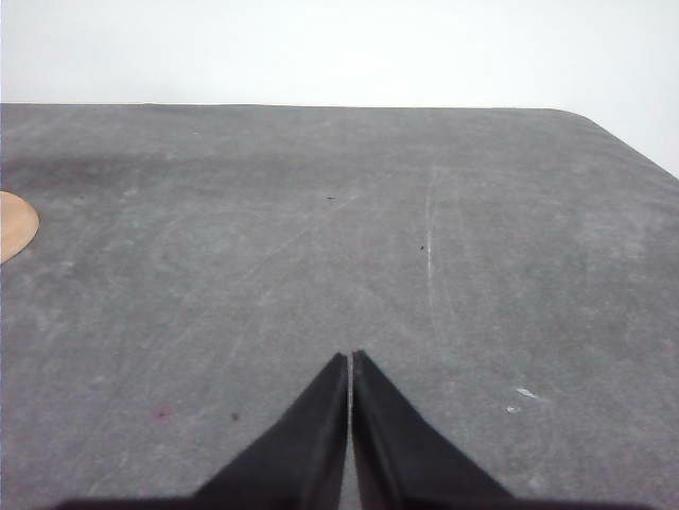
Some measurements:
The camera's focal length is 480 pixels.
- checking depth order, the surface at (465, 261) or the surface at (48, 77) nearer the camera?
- The surface at (465, 261).
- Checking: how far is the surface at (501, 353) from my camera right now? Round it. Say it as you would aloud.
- Eleven inches.
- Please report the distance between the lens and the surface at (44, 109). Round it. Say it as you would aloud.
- Twenty-five inches.
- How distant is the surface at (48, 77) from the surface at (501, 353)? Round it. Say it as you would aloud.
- Twenty-seven inches.
